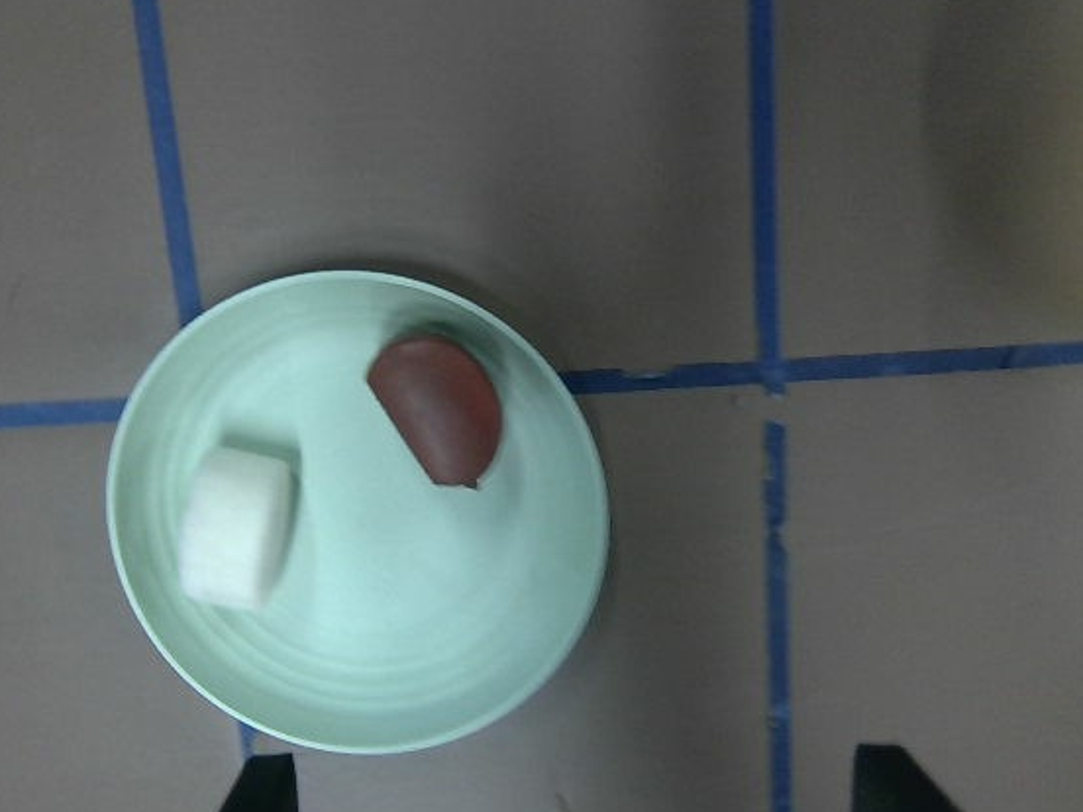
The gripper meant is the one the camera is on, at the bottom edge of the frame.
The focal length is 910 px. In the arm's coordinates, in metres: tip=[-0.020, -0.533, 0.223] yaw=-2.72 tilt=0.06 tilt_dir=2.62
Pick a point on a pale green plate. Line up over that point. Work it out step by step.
Pale green plate: pixel (428, 603)
Going straight down, the gripper lands at: (510, 495)
Error right in the image ≈ -0.037 m
Error up in the image ≈ -0.048 m
Image right, in the arm's axes = (cos(yaw), sin(yaw)) = (cos(-2.72), sin(-2.72)) = (-0.912, -0.409)
Image up, in the arm's axes = (-sin(yaw), cos(yaw)) = (0.409, -0.912)
Move = error right · image right + error up · image up = -0.037 · (-0.912, -0.409) + (-0.048) · (0.409, -0.912) = (0.014, 0.059) m
Goal = tip + move = (-0.020, -0.533) + (0.014, 0.059) = (-0.006, -0.474) m
Distance to move = √(0.014² + 0.059²) = 0.061 m
Lined up before the move (within 0.02 m)? 0.061 ≥ 0.02, so no
